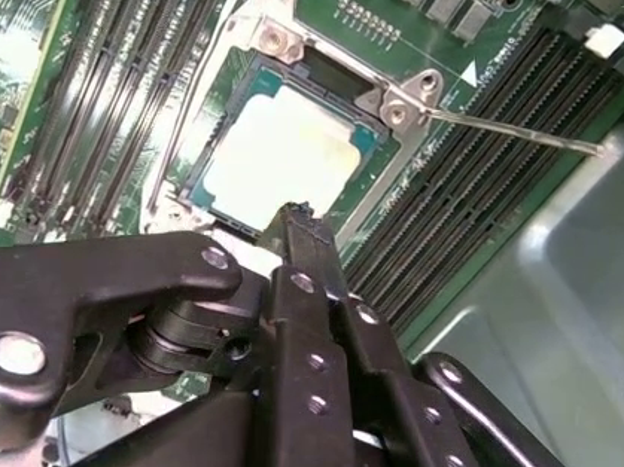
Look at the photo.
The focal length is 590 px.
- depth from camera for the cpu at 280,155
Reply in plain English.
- It's 7.8in away.
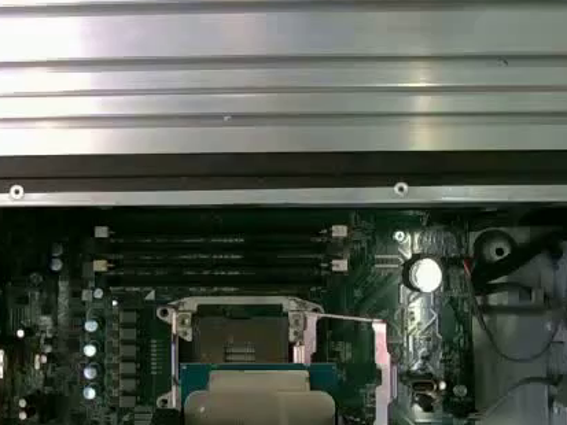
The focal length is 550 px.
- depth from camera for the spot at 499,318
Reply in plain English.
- It's 14.4in away.
